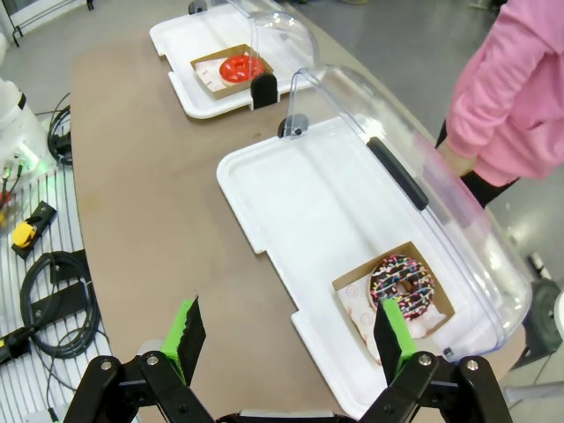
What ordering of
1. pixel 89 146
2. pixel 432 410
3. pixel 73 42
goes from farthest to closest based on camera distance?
pixel 73 42, pixel 89 146, pixel 432 410

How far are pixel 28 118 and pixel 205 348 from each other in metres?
0.739

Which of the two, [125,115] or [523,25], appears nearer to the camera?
[523,25]

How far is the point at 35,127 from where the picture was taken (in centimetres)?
65.2

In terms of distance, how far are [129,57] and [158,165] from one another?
1.332 ft

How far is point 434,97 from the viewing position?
6.703 feet

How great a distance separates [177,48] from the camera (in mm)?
698

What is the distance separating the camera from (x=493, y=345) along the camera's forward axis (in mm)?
268

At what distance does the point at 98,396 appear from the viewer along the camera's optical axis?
7.1 cm

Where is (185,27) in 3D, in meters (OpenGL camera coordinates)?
(-0.269, 0.530, -0.750)

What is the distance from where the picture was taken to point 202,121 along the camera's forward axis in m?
0.590

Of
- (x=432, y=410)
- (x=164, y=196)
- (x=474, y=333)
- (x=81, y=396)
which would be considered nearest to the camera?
(x=81, y=396)

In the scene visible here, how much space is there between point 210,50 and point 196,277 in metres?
0.555

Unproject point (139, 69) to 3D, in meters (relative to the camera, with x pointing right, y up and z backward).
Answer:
(-0.352, 0.368, -0.675)

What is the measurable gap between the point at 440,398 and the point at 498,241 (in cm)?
28.5

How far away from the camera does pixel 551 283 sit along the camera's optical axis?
3.221ft

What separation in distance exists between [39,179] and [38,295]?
0.333 meters

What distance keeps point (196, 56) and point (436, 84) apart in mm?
2115

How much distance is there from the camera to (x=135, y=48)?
720 mm

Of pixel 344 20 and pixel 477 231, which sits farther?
pixel 344 20

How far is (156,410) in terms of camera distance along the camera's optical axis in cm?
35.5

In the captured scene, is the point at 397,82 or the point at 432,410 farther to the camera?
the point at 397,82

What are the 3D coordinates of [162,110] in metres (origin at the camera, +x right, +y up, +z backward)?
(-0.247, 0.222, -0.603)
